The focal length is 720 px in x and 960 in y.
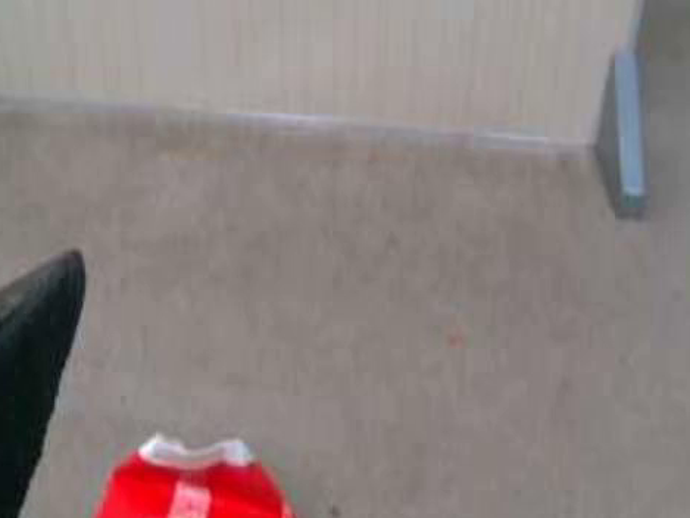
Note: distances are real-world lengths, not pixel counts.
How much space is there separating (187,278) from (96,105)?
38.0cm

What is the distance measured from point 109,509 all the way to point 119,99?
24.47 inches

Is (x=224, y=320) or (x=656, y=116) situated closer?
(x=224, y=320)

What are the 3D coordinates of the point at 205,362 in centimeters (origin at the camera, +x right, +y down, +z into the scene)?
(-13.4, 7.4, 69.1)

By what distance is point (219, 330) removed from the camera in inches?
28.50

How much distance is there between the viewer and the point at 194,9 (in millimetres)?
983

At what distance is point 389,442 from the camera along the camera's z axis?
2.059 ft

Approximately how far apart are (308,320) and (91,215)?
0.983 feet

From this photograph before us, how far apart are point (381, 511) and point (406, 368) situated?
0.14 meters

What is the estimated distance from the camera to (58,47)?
40.45 inches

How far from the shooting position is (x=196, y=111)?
3.453 ft

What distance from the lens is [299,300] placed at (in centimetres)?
76.3

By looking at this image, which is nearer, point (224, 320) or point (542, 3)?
point (224, 320)

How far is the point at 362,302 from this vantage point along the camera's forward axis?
30.00 inches

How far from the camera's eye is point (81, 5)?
1.00m

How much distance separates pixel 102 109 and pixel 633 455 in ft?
2.57

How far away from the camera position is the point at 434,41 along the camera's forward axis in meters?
0.97

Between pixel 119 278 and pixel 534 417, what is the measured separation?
439 millimetres

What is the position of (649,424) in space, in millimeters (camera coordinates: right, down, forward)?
(271, 111, 651)

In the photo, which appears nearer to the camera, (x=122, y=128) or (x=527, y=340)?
(x=527, y=340)

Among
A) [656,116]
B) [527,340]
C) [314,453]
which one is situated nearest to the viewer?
[314,453]

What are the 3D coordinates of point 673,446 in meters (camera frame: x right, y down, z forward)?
(0.283, 0.122, 0.631)

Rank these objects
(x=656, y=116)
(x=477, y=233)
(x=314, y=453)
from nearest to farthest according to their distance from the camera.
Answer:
(x=314, y=453)
(x=477, y=233)
(x=656, y=116)
